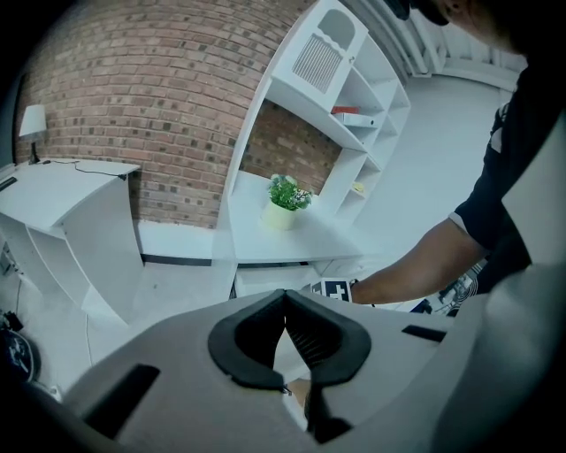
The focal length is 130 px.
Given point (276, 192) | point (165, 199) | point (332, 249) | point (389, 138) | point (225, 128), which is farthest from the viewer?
point (389, 138)

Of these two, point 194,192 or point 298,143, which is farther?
point 298,143

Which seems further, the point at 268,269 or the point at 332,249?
the point at 332,249

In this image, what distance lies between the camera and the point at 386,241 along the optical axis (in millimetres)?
1012

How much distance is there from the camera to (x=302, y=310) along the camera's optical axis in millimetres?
76

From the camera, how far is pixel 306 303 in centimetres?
7.7

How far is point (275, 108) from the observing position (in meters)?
0.65

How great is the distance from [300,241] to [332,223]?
0.45m

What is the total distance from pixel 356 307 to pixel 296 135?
3.189 feet

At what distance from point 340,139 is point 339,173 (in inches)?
9.62

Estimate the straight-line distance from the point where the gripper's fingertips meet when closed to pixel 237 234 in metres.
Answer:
0.29

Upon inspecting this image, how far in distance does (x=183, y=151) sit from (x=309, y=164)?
2.747 ft

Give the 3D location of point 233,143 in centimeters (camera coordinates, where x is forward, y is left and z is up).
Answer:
(68.9, 28.7, 46.9)

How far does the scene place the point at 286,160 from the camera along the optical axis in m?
0.88

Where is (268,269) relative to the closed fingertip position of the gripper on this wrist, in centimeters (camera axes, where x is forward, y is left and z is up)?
(36.1, 6.2, -11.2)

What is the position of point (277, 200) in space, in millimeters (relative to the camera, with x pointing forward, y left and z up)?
(462, 21, 82)

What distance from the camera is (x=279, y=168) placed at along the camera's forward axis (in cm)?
89.1

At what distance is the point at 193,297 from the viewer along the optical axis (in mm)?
763

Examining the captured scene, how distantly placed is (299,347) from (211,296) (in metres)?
1.02

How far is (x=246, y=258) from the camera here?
0.30 metres

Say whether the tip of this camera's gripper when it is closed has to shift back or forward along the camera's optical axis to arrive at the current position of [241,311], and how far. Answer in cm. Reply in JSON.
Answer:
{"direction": "back", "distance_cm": 4.9}

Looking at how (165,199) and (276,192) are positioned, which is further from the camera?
(165,199)

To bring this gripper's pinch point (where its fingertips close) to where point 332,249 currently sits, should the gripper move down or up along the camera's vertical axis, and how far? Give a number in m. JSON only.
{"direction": "down", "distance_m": 0.052}

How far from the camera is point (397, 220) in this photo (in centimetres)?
95.2

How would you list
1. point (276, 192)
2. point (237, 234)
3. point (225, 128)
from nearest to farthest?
1. point (237, 234)
2. point (276, 192)
3. point (225, 128)

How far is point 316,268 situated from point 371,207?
97.7cm

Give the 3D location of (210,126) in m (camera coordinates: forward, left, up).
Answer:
(0.584, 0.399, 0.531)
